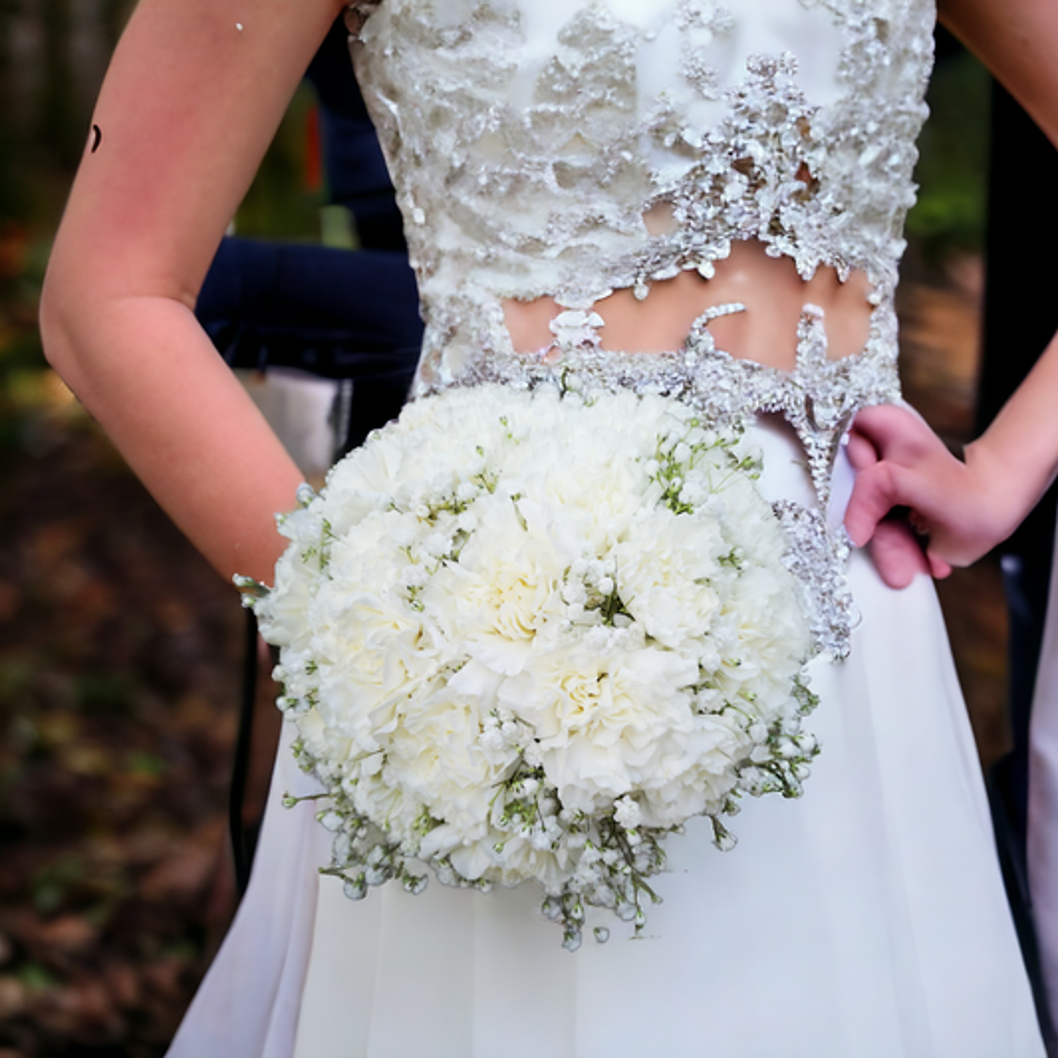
<question>I'm about to grab the bridal bouquet. How wide is it? Tell me briefly.</question>
<answer>25.8 centimetres wide.</answer>
<question>Please tell me the depth of the bridal bouquet as seen from the camera. Tell me briefly.</question>
<answer>Roughly 71.8 centimetres.</answer>
